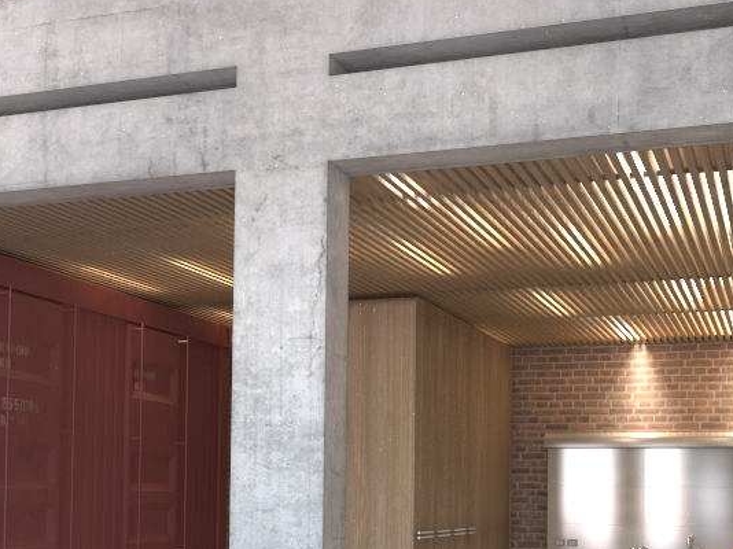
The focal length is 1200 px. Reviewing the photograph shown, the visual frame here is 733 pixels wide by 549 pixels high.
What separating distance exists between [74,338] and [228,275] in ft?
4.31

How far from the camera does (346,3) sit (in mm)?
6472

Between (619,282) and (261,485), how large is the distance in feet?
14.8

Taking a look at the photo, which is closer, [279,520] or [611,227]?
[279,520]

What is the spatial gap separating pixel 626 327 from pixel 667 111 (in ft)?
21.8

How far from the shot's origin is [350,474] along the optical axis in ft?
33.2

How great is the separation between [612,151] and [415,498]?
15.1 feet

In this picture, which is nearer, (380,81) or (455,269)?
(380,81)

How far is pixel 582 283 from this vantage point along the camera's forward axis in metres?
9.81

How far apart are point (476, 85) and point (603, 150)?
2.30 ft

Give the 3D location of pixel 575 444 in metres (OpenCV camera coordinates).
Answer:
(2.24, 1.82, 12.86)

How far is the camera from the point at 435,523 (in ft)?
34.6

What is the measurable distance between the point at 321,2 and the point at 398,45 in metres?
0.50

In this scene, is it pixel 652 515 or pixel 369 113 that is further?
pixel 652 515

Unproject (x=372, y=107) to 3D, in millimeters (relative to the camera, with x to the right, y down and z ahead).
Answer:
(28, -833, 6320)

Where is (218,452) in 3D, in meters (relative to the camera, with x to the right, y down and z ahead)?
(-1.44, 1.72, 11.57)

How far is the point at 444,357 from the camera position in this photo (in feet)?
36.1

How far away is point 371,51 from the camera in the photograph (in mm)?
6425

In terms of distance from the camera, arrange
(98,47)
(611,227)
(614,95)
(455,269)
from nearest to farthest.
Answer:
(614,95), (98,47), (611,227), (455,269)

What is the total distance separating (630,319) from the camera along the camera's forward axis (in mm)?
11675

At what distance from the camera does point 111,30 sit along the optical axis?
694cm

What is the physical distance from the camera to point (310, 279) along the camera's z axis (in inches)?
247

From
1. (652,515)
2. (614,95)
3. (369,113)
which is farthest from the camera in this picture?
(652,515)
